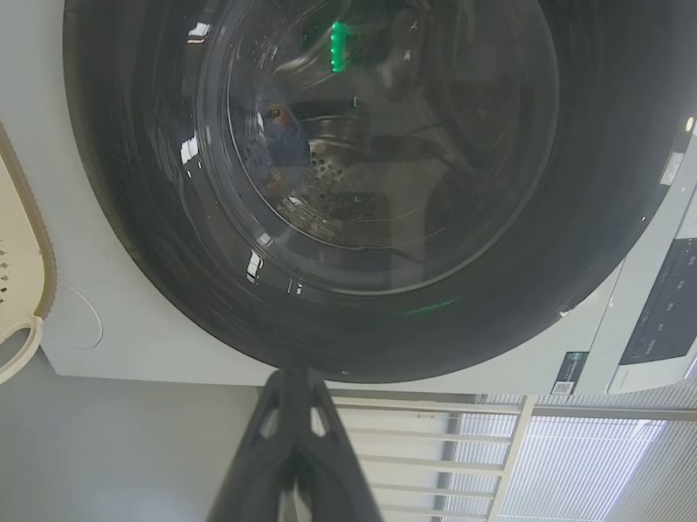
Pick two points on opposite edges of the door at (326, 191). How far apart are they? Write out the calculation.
Physical size ~ 44.8 cm
Opposite edges: (94, 191), (657, 191)
Size in the image = 657 - 94 = 563 px
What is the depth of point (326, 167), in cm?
40.4
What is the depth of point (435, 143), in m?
0.374
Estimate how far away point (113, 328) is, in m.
0.505
